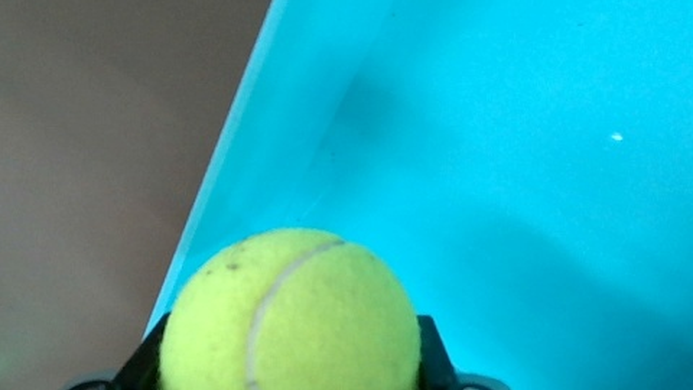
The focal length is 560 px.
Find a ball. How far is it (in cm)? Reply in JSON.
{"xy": [289, 350], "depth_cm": 10.6}
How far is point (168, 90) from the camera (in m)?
0.319
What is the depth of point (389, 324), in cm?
11.7
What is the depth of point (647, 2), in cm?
22.6
